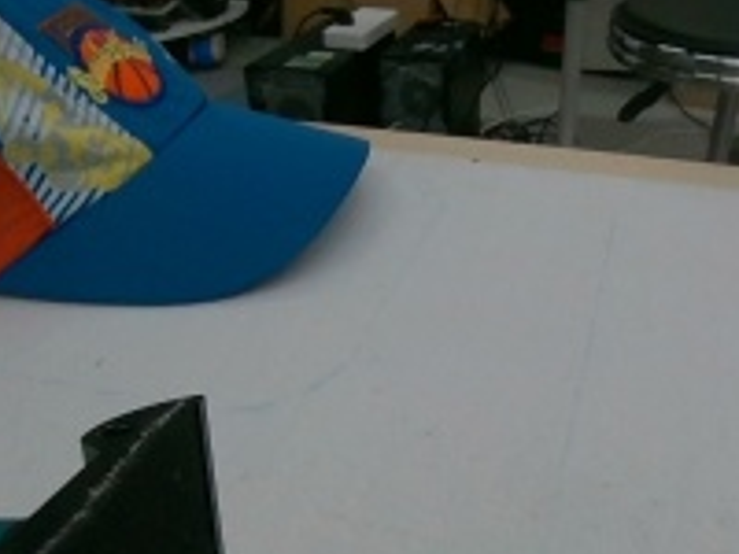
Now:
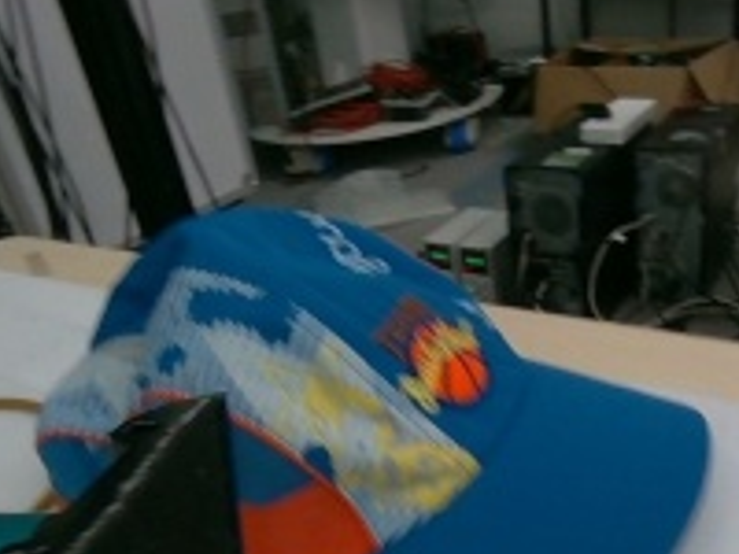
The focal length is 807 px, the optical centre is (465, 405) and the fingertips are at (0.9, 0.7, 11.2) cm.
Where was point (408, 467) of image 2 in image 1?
[78, 145]
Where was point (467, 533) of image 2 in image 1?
[139, 210]
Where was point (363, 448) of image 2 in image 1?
[29, 122]
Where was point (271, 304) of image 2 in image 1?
out of view
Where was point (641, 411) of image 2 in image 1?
[308, 135]
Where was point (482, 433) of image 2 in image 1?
[154, 130]
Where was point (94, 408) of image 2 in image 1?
out of view
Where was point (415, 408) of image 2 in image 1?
[84, 95]
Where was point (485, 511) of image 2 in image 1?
[157, 196]
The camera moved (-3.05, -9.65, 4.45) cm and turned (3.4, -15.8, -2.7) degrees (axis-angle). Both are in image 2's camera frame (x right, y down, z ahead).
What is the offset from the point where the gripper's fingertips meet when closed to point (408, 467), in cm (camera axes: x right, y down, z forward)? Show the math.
Same point in image 1: (78, 145)
Lens distortion: small
With the camera's turn undone = (78, 145) rotated by (-3.4, 15.8, 2.7) degrees = (339, 205)
Parallax in y = 205 - 467 = -262 px
Pixels from centre = 205 - 405 = -200 px
Depth = (focal length * move down - pixels from centre * move ahead) / parallax = (807 * (-9.65) - (-200) * 4.45) / (-262) = (-7787.55 - (-890)) / (-262) = -6897.55 / (-262) = 26.3 cm
Right of the camera = (x - centre x) * depth / focal length = (408 - 465) * 26.3 / 807 = -1.9 cm
Down from the camera = (y - centre y) * depth / focal length = (467 - 405) * 26.3 / 807 = 2.0 cm
From the fingertips = (right, down, depth) - fingertips = (-1.9, 2.0, 26.3) - (0.9, 0.7, 11.2) = (-2.8, 1.3, 15.1) cm
Would closing now pinch that exact spot? no
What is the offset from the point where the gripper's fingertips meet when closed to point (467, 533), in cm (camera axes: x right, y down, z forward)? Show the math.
Same point in image 1: (139, 210)
Lens distortion: small
With the camera's turn undone = (139, 210) rotated by (-3.4, 15.8, 2.7) degrees = (387, 262)
Parallax in y = 262 - 533 = -271 px
Pixels from centre = 262 - 405 = -143 px
Depth = (focal length * move down - pixels from centre * move ahead) / parallax = (807 * (-9.65) - (-143) * 4.45) / (-271) = (-7787.55 - (-636.35)) / (-271) = -7151.2 / (-271) = 26.4 cm
Right of the camera = (x - centre x) * depth / focal length = (467 - 465) * 26.4 / 807 = 0.1 cm
Down from the camera = (y - centre y) * depth / focal length = (533 - 405) * 26.4 / 807 = 4.2 cm
From the fingertips = (right, down, depth) - fingertips = (0.1, 4.2, 26.4) - (0.9, 0.7, 11.2) = (-0.8, 3.5, 15.2) cm
Would closing now pinch that exact spot? no
